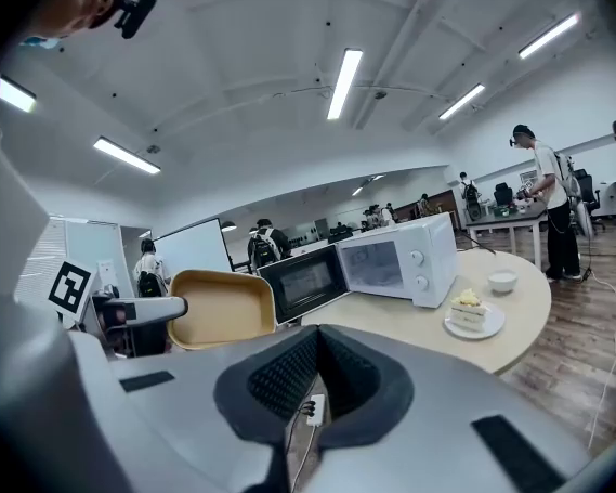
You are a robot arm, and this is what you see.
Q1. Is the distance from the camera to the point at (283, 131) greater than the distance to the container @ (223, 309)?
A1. Yes

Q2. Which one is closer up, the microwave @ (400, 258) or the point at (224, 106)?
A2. The microwave @ (400, 258)

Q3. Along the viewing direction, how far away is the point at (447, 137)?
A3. 3.1 m

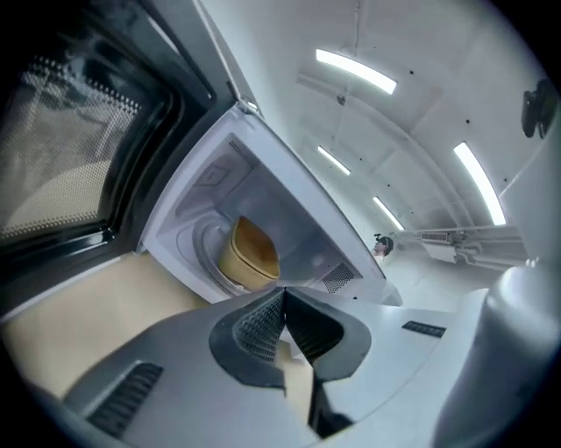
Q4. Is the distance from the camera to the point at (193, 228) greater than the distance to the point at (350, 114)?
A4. No

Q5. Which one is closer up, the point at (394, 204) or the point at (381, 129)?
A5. The point at (381, 129)

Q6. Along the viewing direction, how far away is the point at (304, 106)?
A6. 2.9 m

